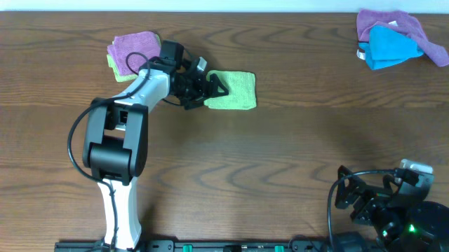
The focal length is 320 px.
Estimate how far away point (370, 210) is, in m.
0.518
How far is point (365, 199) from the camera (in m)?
0.513
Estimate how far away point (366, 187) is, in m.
0.515
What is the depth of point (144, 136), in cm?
54.8
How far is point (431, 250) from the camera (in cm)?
39.2
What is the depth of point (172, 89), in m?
0.745
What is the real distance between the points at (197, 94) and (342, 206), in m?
0.464
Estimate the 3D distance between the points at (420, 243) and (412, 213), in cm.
3.8
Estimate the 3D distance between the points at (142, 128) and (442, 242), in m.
0.442
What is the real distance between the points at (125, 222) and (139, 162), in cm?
15.2
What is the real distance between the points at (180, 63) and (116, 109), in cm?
30.4
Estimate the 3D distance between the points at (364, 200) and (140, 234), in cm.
46.5
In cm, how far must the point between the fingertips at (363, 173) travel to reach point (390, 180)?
5.1
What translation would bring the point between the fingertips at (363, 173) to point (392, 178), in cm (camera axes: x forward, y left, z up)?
-1.0, -5.1, -0.9
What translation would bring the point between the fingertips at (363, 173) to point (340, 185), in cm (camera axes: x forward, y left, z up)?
-3.5, 5.5, -1.6
